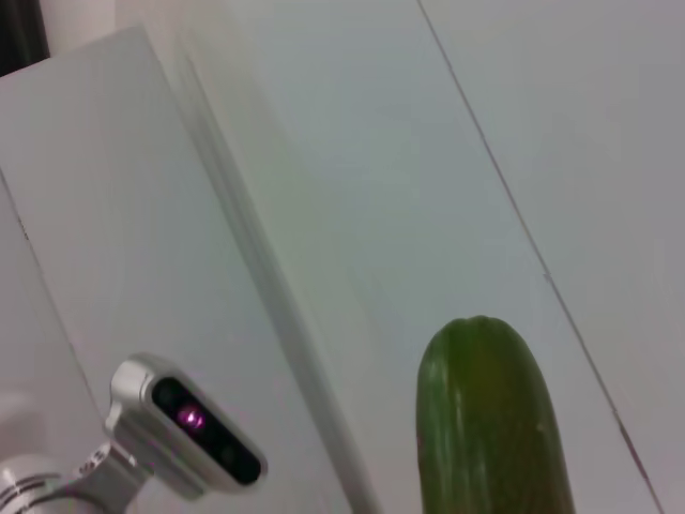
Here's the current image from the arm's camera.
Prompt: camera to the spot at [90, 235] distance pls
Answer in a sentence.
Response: The camera sees the spot at [90, 235] at a depth of 112.7cm.

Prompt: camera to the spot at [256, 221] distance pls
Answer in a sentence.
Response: The camera sees the spot at [256, 221] at a depth of 106.4cm.

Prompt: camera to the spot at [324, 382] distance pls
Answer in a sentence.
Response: The camera sees the spot at [324, 382] at a depth of 104.4cm.

